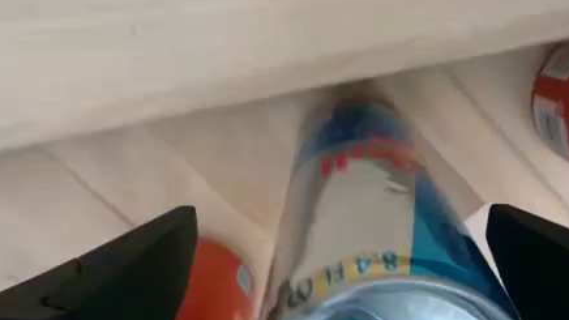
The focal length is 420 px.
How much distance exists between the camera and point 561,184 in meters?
0.19

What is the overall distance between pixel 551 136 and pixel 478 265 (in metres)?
0.12

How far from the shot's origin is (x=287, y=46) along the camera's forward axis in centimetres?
14.6

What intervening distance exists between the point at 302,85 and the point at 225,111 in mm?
56

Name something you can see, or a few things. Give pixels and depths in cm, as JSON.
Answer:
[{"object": "slim blue can", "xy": [368, 263], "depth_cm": 7.7}]

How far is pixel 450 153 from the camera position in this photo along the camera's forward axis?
0.19 metres

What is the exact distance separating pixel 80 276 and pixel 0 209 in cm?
19.0

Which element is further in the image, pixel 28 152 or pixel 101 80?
pixel 28 152

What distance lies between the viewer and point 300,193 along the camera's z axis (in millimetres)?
118

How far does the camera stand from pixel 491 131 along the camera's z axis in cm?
18.4

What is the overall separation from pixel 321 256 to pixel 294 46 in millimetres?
86

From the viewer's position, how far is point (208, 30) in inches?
5.81

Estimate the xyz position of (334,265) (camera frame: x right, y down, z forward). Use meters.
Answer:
(0.009, 0.020, 0.079)

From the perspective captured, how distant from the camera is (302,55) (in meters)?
0.15

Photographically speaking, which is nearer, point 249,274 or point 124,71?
point 124,71

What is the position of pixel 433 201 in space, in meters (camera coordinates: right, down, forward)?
(0.036, 0.010, 0.101)

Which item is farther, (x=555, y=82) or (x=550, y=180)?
(x=550, y=180)

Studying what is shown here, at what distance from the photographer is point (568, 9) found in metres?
0.13
